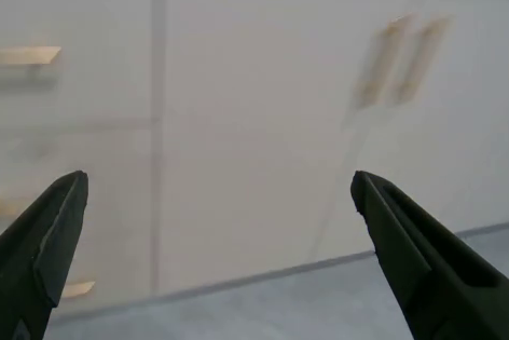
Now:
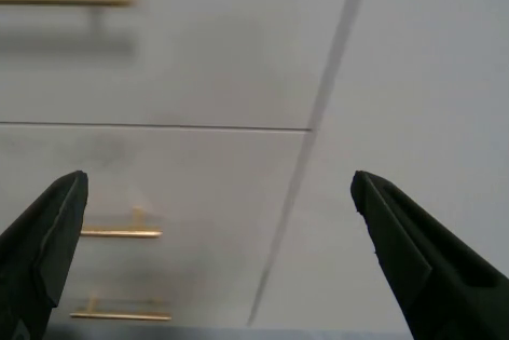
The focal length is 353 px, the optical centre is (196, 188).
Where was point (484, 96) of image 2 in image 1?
[276, 91]
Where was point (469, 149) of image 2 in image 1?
[281, 122]
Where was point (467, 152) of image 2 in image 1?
[280, 125]
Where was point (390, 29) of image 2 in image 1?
[222, 59]
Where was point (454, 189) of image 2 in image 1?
[283, 150]
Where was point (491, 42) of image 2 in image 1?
[268, 64]
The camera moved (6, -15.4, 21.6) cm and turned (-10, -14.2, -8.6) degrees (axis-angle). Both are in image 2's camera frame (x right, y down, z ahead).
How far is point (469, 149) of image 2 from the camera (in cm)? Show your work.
Same point in image 1: (281, 122)
Lens distortion: small
Without the rotation = (281, 122) rotated by (10, 14.2, 8.6) degrees = (405, 68)
Parallax in y = 68 − 149 = -81 px
Pixels from centre = 68 − 188 = -120 px
Depth = (focal length × move down − pixels from centre × move ahead) / parallax = (353 × (-15.4) − (-120) × 21.6) / (-81) = (-5436.2 − (-2592)) / (-81) = -2844.2 / (-81) = 35.1 cm
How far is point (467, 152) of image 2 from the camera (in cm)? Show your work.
Same point in image 1: (280, 125)
Lens distortion: small
Without the rotation = (280, 125) rotated by (10, 14.2, 8.6) degrees = (403, 71)
Parallax in y = 71 − 152 = -81 px
Pixels from centre = 71 − 188 = -117 px
Depth = (focal length × move down − pixels from centre × move ahead) / parallax = (353 × (-15.4) − (-117) × 21.6) / (-81) = (-5436.2 − (-2527.2)) / (-81) = -2909 / (-81) = 35.9 cm
